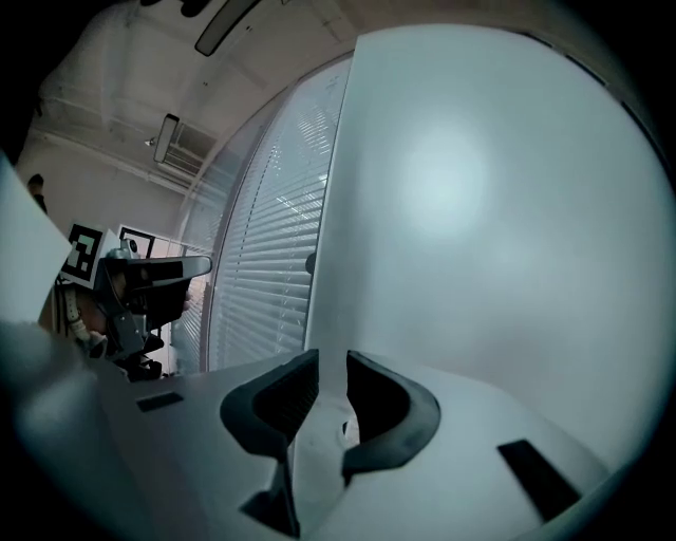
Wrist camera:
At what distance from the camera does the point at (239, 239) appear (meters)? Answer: It's roughly 0.401 meters from the lens.
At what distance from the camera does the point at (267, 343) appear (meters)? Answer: It's roughly 0.270 meters from the lens.
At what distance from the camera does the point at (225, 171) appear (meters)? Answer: It's roughly 0.687 meters from the lens.
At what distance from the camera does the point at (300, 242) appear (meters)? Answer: It's roughly 0.269 meters from the lens.
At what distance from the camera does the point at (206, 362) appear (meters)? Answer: It's roughly 0.385 meters from the lens.
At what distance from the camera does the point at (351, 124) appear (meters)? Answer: It's roughly 0.268 meters from the lens.
